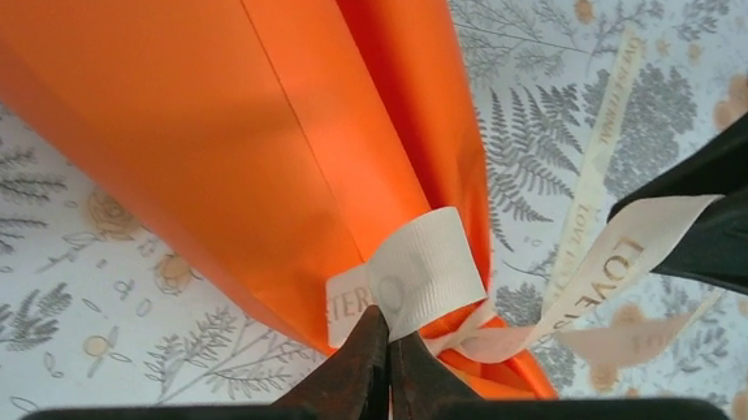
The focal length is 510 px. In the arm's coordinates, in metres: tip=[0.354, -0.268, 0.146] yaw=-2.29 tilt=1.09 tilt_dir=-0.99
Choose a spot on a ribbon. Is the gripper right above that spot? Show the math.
Ribbon: at (422, 269)
Where the gripper would land: (388, 320)
Gap right in the image ≈ -0.006 m, ignoring height (the point only appears right of the landing spot because of the viewpoint)
Gap up in the image ≈ 0.010 m
Image right, in the arm's axes = (cos(yaw), sin(yaw)) = (cos(-2.29), sin(-2.29)) = (-0.659, -0.752)
Image up, in the arm's axes = (-sin(yaw), cos(yaw)) = (0.752, -0.659)
Move = gap right · image right + gap up · image up = -0.006 · (-0.659, -0.752) + 0.010 · (0.752, -0.659) = (0.011, -0.002) m
Target = tip + move = (0.354, -0.268) + (0.011, -0.002) = (0.365, -0.270) m
Distance to move = √(0.011² + (-0.002)²) = 0.011 m
Lined up (within 0.02 m)? 0.011 < 0.02, so yes
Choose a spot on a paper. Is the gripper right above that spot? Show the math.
Paper: at (234, 113)
Where the gripper would land: (388, 320)
Gap right in the image ≈ -0.041 m
Gap up in the image ≈ 0.071 m
Image right, in the arm's axes = (cos(yaw), sin(yaw)) = (cos(-2.29), sin(-2.29)) = (-0.659, -0.752)
Image up, in the arm's axes = (-sin(yaw), cos(yaw)) = (0.752, -0.659)
Move = gap right · image right + gap up · image up = -0.041 · (-0.659, -0.752) + 0.071 · (0.752, -0.659) = (0.080, -0.016) m
Target = tip + move = (0.354, -0.268) + (0.080, -0.016) = (0.434, -0.284) m
Distance to move = √(0.080² + (-0.016)²) = 0.082 m
Lined up (within 0.02 m)? 0.082 ≥ 0.02, so no
